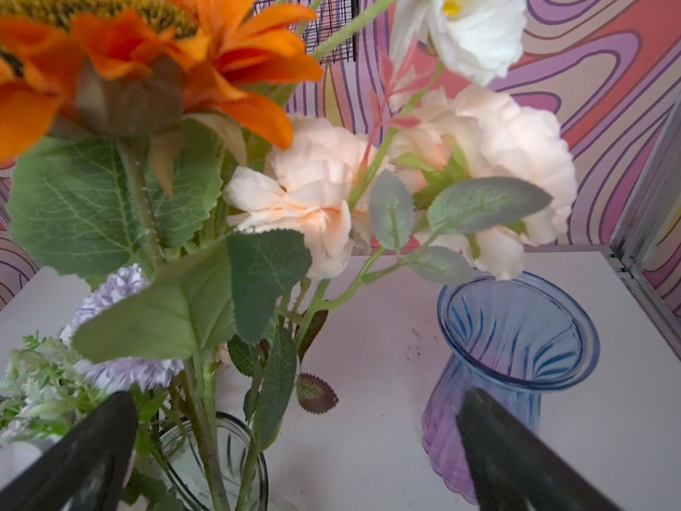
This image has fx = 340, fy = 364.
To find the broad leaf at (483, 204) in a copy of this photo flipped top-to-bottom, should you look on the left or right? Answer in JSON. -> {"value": "right"}
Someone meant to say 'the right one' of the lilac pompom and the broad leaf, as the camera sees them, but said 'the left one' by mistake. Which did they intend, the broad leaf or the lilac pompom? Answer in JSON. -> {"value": "the broad leaf"}
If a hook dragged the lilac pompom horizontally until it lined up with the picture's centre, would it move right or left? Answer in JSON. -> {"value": "right"}
